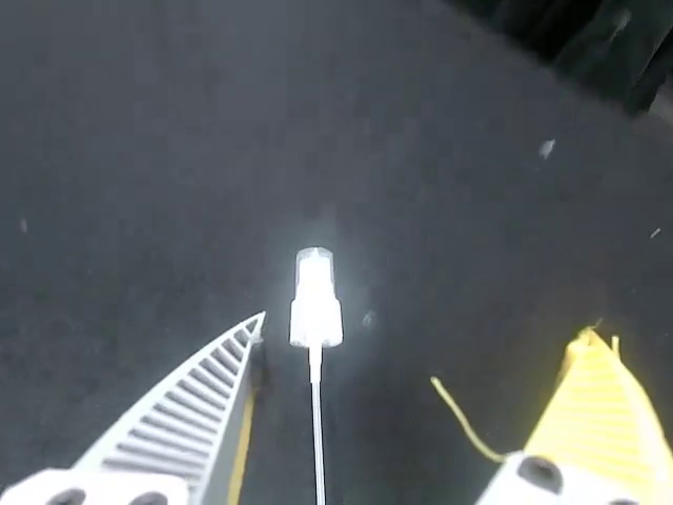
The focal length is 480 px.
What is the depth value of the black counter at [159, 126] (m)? 0.241m
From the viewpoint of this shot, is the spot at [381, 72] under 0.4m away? yes
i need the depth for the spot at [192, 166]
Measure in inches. 9.3in
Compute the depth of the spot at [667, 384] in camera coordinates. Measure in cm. 22.6cm
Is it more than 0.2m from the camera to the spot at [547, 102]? yes
